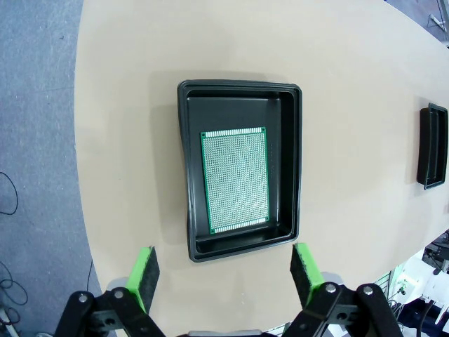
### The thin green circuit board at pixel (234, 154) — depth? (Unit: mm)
288 mm

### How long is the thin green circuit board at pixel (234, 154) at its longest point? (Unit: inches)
4.6 in

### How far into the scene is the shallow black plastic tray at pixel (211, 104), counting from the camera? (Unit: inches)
10.6 in

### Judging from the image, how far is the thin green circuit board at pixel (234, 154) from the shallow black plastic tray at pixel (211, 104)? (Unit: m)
0.061 m

